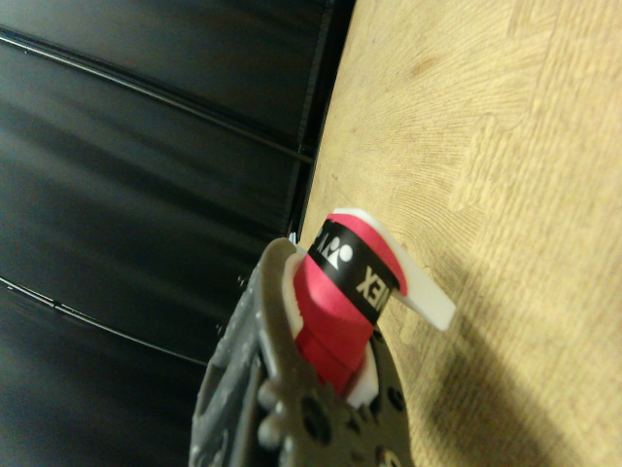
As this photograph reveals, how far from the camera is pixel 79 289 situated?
695 mm

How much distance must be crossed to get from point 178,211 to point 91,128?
0.272m

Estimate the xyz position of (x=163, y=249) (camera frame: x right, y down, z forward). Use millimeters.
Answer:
(-327, 100, 708)

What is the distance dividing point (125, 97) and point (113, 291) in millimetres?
463

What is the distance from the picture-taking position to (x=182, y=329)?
2.370ft

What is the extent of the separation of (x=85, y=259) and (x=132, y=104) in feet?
1.288

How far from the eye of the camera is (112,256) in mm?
698

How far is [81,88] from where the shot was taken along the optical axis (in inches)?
25.29

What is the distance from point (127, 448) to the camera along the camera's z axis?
2.182 ft

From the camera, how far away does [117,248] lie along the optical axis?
0.698 metres

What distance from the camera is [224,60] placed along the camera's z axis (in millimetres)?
627

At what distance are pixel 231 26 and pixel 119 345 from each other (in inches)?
30.98

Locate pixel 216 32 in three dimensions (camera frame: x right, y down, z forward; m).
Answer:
(-0.170, -0.381, 0.611)

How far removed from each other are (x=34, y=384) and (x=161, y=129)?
69.7 centimetres

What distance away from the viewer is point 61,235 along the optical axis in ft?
2.280

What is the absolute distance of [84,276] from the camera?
0.695 meters

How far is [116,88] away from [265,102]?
0.339 meters

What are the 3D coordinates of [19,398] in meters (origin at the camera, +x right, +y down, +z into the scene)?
(-0.675, 0.464, 0.663)
